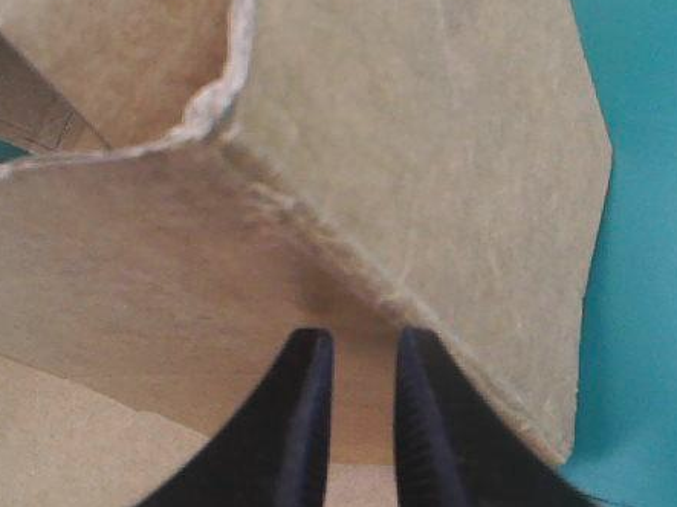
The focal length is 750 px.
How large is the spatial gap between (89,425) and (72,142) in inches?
6.13

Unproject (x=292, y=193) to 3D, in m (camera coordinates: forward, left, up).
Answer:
(0.095, 0.006, 0.008)

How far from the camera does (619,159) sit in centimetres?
24.4

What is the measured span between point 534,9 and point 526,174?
0.04m

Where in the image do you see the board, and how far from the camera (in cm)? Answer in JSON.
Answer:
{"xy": [434, 129], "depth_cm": 13.0}

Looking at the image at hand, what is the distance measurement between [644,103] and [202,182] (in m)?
0.20

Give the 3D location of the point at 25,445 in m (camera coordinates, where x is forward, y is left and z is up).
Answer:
(0.370, 0.147, -0.089)

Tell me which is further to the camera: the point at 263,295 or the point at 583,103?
the point at 583,103

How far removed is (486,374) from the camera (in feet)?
0.52

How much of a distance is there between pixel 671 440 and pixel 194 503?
0.609 feet

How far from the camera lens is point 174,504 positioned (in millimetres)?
75

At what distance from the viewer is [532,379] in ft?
0.61

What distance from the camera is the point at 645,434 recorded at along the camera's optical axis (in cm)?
22.6

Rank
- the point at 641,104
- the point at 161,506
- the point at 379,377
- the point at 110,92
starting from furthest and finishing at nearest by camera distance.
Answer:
the point at 641,104
the point at 379,377
the point at 110,92
the point at 161,506

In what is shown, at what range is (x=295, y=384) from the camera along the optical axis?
3.92 inches

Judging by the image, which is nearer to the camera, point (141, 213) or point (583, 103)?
point (141, 213)

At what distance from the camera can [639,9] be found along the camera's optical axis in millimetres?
250

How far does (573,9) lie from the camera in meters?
0.26
